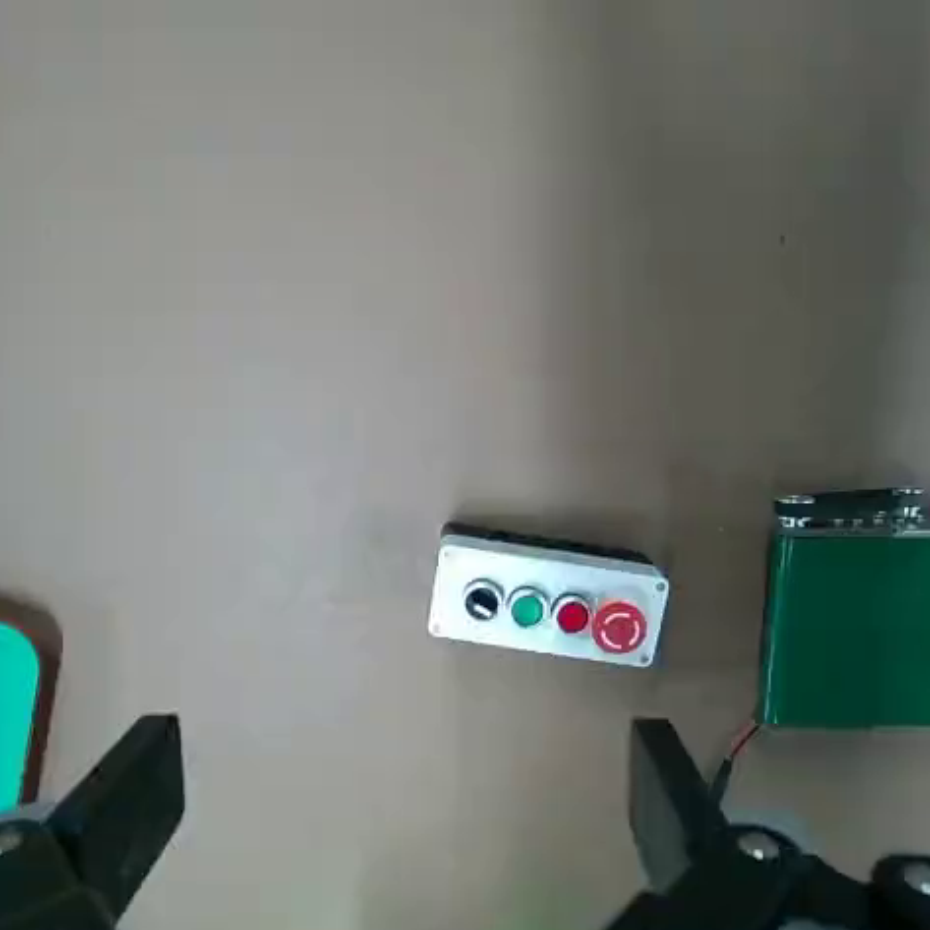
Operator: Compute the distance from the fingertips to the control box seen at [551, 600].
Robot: 409mm
